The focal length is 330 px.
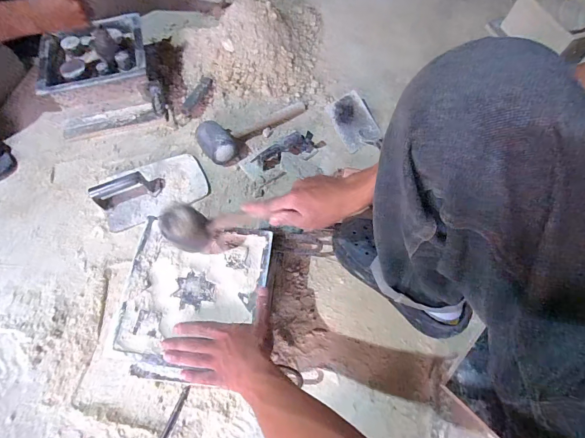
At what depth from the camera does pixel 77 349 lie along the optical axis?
619mm

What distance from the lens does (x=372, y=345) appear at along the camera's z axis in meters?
0.612

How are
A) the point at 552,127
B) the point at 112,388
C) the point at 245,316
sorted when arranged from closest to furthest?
the point at 552,127, the point at 245,316, the point at 112,388

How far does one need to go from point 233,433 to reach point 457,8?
1.318 meters

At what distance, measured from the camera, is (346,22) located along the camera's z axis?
1.009 meters

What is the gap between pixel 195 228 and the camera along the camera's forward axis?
467 mm

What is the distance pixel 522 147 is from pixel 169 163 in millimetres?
720

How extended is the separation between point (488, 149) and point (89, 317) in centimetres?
71.0

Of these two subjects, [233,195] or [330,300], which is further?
[233,195]

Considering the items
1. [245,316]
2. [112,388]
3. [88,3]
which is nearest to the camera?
[245,316]

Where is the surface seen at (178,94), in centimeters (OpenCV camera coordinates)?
(-30.4, -33.2, 87.3)

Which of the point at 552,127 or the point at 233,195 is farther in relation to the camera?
the point at 233,195

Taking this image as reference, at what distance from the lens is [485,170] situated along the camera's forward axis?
21.3cm

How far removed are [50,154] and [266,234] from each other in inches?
24.29

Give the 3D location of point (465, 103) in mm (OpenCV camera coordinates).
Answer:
(104, -70, 202)

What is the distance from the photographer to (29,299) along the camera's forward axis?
657 millimetres

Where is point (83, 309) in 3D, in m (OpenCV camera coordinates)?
(-0.410, 0.177, 0.648)

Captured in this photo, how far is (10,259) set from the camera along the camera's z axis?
692 mm

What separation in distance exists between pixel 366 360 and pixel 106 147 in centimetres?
75.6

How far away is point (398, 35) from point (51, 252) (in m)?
1.093

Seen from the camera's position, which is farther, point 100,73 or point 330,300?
point 100,73

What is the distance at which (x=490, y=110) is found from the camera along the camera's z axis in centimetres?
19.9

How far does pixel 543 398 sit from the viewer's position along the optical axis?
0.332 m
